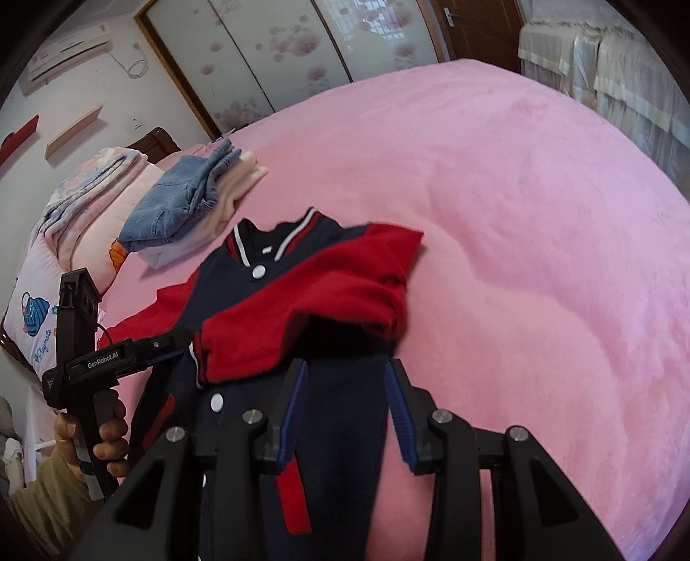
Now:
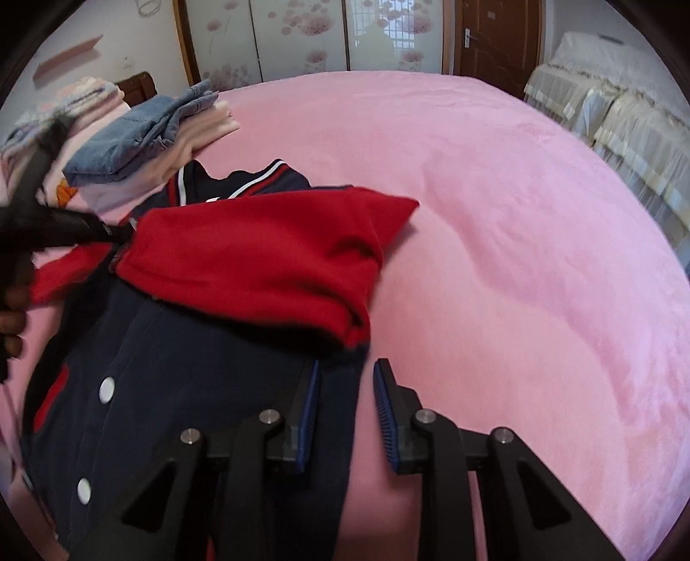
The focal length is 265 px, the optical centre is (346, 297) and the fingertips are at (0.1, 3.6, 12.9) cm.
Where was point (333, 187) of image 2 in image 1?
[359, 229]
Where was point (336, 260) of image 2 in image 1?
[370, 297]
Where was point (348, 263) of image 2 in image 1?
[379, 295]
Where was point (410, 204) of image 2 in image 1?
[419, 234]
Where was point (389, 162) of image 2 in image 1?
[399, 187]
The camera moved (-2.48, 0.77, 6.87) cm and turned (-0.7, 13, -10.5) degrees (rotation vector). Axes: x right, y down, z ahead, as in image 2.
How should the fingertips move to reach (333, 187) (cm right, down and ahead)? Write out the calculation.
Same point in image 1: (359, 229)
Lens distortion: too large to triangulate
Depth by eye ≈ 19.9 cm
Right of the camera ≈ -1.1 cm
Down from the camera ≈ -8.8 cm
Offset = (right, down, depth) - fingertips = (-1.1, -8.8, 19.9) - (0.1, 3.6, 12.9) = (-1.2, -12.4, 7.0) cm
Between the fingers? no
